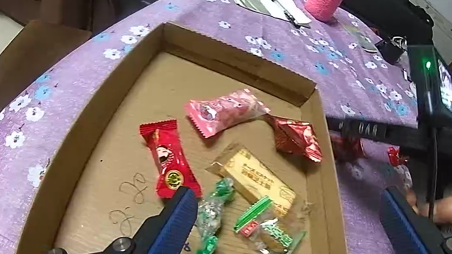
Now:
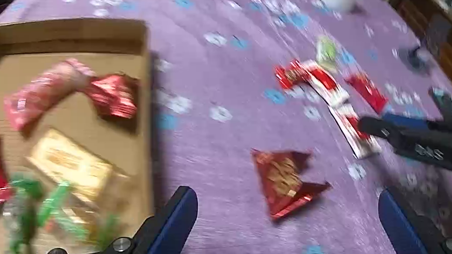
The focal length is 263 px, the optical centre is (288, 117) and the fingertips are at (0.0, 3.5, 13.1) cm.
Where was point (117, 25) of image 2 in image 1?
[294, 78]
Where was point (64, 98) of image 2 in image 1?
[244, 123]
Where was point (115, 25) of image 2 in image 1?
[292, 77]
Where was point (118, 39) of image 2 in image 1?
[287, 88]
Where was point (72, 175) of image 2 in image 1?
[266, 193]
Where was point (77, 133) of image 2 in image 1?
[261, 158]
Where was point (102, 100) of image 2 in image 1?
[298, 142]
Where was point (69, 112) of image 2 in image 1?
[251, 137]
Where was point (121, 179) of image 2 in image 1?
[303, 206]
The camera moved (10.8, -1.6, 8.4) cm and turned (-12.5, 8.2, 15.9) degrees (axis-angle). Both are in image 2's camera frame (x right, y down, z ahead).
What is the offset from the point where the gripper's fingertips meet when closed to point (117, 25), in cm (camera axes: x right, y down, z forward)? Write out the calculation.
Same point in image 1: (294, 78)
Lens distortion: too large to triangulate
Estimated depth: about 20.7 cm
Right of the camera: about -16.8 cm
Down from the camera: about -9.1 cm
From the fingertips = (right, down, depth) - fingertips = (-16.8, -9.1, 20.7) - (0.0, 3.5, 13.1) = (-16.8, -12.6, 7.6) cm
Between the fingers? no
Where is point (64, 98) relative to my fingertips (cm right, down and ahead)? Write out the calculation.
Same point in image 1: (244, 123)
Lens distortion: too large to triangulate
Estimated depth: about 16.6 cm
Right of the camera: about -19.4 cm
Down from the camera: about -1.7 cm
From the fingertips = (right, down, depth) - fingertips = (-19.4, -1.7, 16.6) - (0.0, 3.5, 13.1) = (-19.4, -5.2, 3.5) cm
Between the fingers? no
